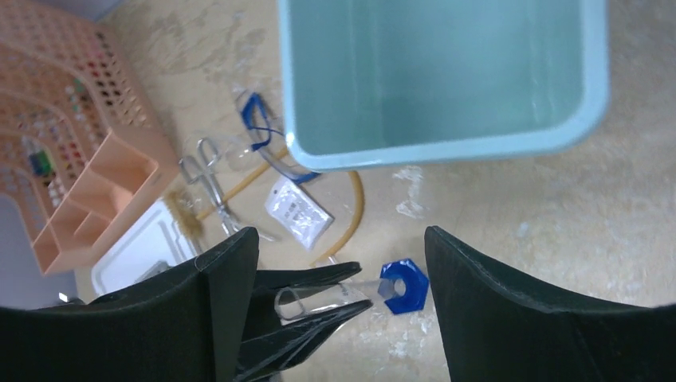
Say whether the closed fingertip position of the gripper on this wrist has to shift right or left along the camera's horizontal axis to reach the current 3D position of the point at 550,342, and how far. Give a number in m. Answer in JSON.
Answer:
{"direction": "right", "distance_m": 0.037}

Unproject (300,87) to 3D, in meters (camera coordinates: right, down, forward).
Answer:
(-0.035, -0.089, 0.281)

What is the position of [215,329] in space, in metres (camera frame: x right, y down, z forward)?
(-0.037, 0.038, 0.099)

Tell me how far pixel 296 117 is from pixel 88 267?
2.223ft

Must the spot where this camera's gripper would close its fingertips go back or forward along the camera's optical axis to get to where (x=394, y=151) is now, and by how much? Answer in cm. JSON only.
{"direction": "forward", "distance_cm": 8.9}

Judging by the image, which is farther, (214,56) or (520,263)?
(214,56)

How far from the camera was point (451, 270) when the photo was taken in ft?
0.367

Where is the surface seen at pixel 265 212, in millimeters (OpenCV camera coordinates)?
(-110, 21, 479)

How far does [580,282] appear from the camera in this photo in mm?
313

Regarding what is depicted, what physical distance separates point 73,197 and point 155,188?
137 millimetres

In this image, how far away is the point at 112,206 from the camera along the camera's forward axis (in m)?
0.599

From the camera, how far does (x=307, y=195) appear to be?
1.461 feet

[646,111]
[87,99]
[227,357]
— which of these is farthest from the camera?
[87,99]

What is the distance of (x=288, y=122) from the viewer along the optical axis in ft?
0.909

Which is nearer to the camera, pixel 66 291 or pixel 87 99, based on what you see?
pixel 87 99

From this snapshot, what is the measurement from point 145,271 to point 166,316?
608 mm

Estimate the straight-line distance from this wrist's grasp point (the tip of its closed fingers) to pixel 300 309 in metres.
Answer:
0.109

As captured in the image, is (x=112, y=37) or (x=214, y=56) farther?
(x=112, y=37)

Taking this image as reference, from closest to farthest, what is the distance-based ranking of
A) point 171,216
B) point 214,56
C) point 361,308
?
point 361,308
point 214,56
point 171,216

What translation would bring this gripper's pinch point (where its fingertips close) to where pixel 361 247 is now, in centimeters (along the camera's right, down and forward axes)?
(2.2, 4.5, 26.5)

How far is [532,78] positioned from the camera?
31.9 centimetres

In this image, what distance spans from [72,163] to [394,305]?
1.961 feet

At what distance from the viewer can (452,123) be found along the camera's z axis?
35.7 centimetres

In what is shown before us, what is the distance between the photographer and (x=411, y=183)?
0.383 m

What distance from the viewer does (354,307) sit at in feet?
0.763

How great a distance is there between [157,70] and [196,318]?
608 millimetres

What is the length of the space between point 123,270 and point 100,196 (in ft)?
0.460
